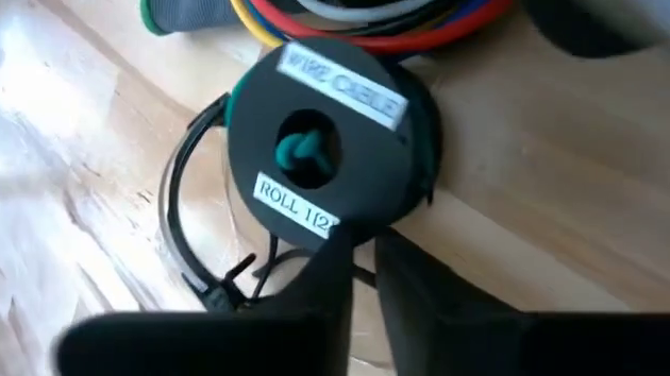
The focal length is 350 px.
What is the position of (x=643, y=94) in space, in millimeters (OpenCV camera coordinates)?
(86, -26, 95)

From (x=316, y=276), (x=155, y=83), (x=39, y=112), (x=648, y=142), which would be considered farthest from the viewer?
(x=39, y=112)

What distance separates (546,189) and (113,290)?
0.857 feet

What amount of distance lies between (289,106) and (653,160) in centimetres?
10.5

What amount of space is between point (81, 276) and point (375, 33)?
276mm

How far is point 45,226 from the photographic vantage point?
28.0 cm

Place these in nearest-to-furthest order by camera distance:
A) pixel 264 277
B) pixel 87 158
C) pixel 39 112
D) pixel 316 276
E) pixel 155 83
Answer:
pixel 316 276, pixel 264 277, pixel 155 83, pixel 87 158, pixel 39 112

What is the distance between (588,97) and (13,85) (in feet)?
1.350

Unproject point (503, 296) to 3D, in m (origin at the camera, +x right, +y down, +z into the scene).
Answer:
(0.057, 0.037, 0.116)

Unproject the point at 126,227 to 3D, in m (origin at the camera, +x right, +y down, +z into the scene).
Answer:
(-0.136, 0.026, 0.221)

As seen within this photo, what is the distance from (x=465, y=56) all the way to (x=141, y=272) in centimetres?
21.7

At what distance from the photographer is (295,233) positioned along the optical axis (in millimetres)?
114

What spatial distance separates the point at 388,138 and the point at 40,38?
317 millimetres

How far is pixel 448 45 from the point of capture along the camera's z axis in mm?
120

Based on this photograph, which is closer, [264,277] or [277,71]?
[277,71]

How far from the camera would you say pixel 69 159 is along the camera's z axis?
0.254 metres

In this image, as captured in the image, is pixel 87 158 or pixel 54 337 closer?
pixel 87 158

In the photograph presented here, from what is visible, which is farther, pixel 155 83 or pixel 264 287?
pixel 155 83

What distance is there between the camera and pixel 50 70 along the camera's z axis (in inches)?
10.29

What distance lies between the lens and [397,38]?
0.343 feet

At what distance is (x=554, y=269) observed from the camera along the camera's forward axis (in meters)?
0.108

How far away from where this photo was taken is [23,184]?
29.5 centimetres

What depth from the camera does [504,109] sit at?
0.369ft
